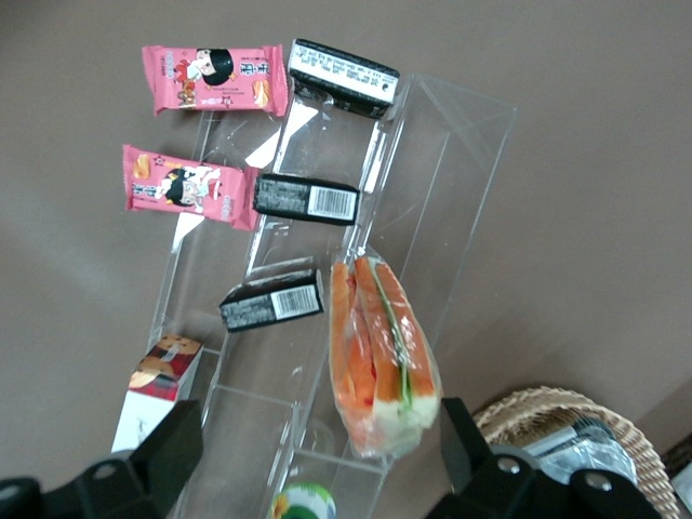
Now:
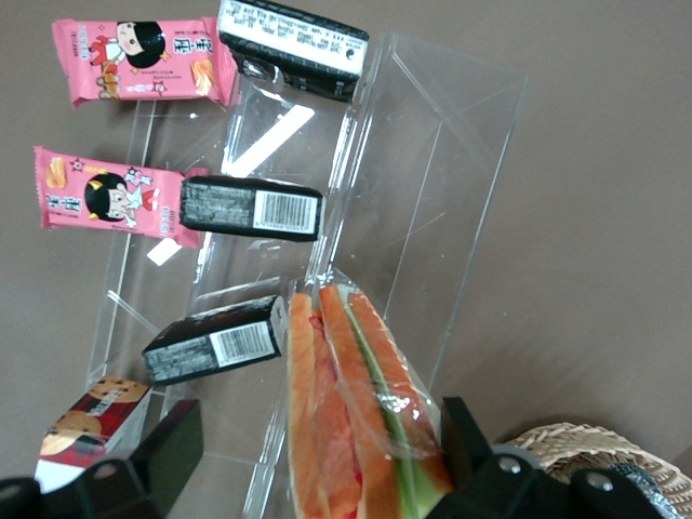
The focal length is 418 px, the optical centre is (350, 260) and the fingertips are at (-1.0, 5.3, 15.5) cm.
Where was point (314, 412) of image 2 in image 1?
[346, 338]
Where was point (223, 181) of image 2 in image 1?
[286, 178]
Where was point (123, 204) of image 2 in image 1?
[193, 193]
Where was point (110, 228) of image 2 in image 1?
[179, 212]
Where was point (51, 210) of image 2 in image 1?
[136, 196]
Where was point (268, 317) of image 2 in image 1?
[315, 282]
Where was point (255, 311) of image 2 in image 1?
[304, 278]
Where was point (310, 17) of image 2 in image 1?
[357, 59]
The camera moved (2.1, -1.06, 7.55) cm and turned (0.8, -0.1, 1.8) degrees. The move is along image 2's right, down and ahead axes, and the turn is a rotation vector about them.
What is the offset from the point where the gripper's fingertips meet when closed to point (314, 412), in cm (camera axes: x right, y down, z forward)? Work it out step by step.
Same point in image 1: (346, 338)
Lens distortion: small
Corrected for the turn = (346, 338) rotated by (-0.8, 0.1, -1.8) degrees = (349, 344)
Parallax in y = 344 - 412 = -68 px
Pixels from centre = 344 - 260 = 84 px
Depth = (focal length * move down - pixels from centre * move ahead) / parallax = (418 * (-1.06) - 84 * 7.55) / (-68) = (-443.08 - 634.2) / (-68) = -1077.28 / (-68) = 15.8 cm
Right of the camera = (x - centre x) * depth / focal length = (314 - 350) * 15.8 / 418 = -1.4 cm
Down from the camera = (y - centre y) * depth / focal length = (412 - 260) * 15.8 / 418 = 5.7 cm
Offset = (right, down, depth) - fingertips = (-1.4, 5.7, 15.8) - (-1.0, 5.3, 15.5) = (-0.4, 0.4, 0.3) cm
Between the fingers? yes
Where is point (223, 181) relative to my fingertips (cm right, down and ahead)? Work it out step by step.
Same point in image 1: (286, 178)
Lens distortion: small
Corrected for the turn = (286, 178) rotated by (-0.8, 0.1, -1.8) degrees = (284, 186)
Parallax in x = 284 - 223 = 61 px
Pixels from centre = 284 - 350 = -66 px
Depth = (focal length * move right - pixels from centre * move ahead) / parallax = (418 * 2.1 - (-66) * 7.55) / 61 = (877.8 - (-498.3)) / 61 = 1376.1 / 61 = 22.6 cm
Right of the camera = (x - centre x) * depth / focal length = (223 - 350) * 22.6 / 418 = -6.9 cm
Down from the camera = (y - centre y) * depth / focal length = (181 - 260) * 22.6 / 418 = -4.3 cm
Offset = (right, down, depth) - fingertips = (-6.9, -4.3, 22.6) - (-1.0, 5.3, 15.5) = (-5.9, -9.6, 7.1) cm
Between the fingers? no
